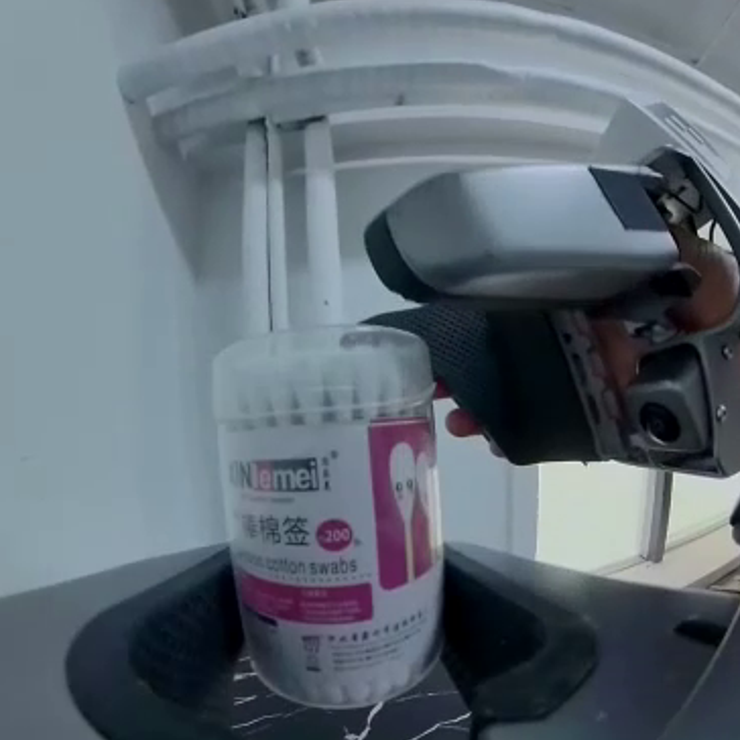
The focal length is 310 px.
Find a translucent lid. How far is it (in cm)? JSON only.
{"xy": [336, 373], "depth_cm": 6.1}
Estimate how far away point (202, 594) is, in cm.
6.4
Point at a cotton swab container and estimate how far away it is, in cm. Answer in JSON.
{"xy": [324, 413], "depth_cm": 6.0}
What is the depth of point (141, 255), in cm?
77.6
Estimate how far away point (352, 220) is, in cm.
106.3
